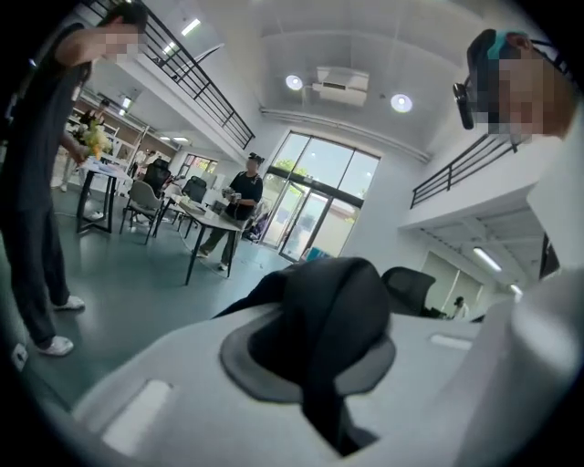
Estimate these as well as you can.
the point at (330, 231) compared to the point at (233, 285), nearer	The point at (233, 285).
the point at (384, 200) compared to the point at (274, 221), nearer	The point at (384, 200).
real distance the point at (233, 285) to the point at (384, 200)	423 cm.
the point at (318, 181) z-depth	431 cm.
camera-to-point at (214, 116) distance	306 cm.
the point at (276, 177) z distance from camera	468 cm.
